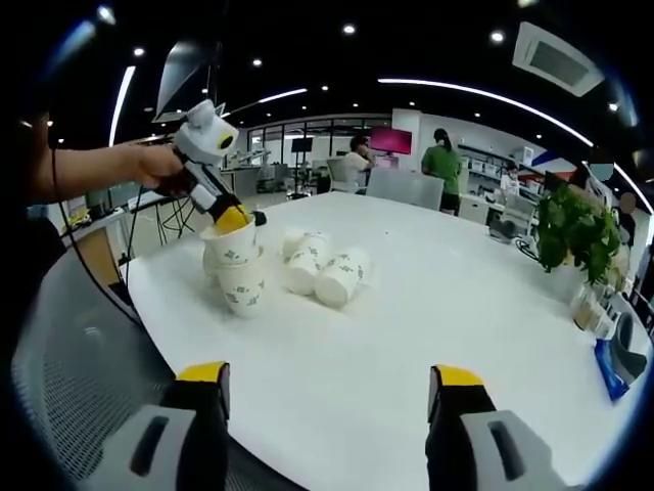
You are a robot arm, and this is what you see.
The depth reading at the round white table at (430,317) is 0.3 m.
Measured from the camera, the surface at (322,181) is 4.4 m away.
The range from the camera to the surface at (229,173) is 4.3 m.
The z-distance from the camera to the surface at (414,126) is 4.0 m.
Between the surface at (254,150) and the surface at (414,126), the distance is 4.1 m.
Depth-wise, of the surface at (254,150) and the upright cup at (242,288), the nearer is the upright cup at (242,288).
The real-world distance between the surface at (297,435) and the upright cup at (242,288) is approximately 0.2 m.
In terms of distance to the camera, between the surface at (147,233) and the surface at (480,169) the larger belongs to the surface at (480,169).
